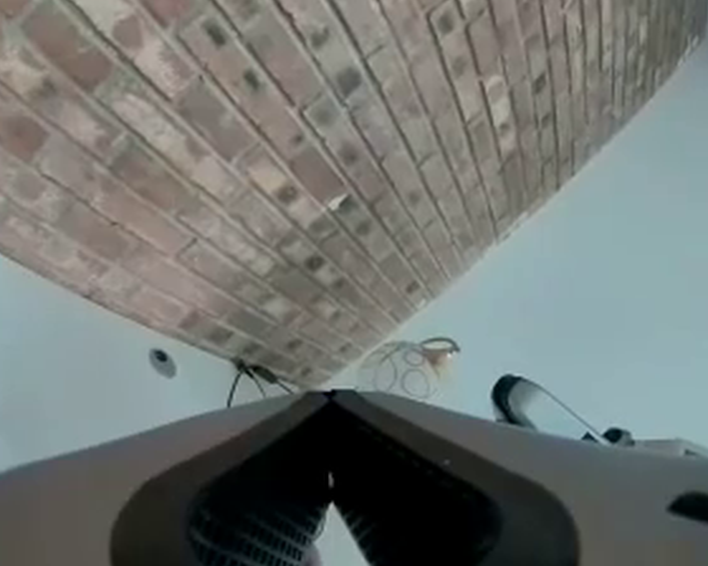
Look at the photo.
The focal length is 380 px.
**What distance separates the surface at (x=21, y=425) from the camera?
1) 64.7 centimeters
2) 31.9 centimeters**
2

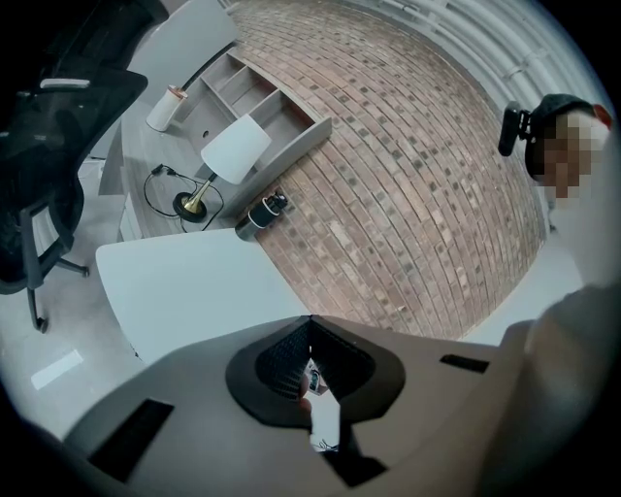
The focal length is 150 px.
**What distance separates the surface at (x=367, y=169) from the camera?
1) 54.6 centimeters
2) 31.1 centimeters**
1

